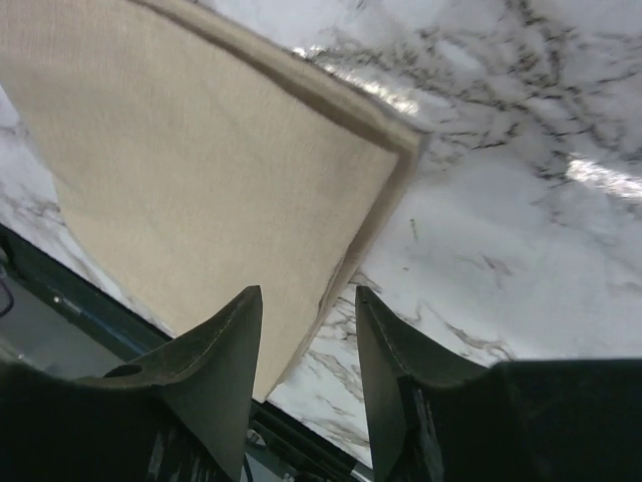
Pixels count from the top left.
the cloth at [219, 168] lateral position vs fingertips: Left 5.6 cm.
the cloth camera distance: 23.7 cm.
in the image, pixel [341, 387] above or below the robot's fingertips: Below.
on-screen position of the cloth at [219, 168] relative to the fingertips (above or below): Above.
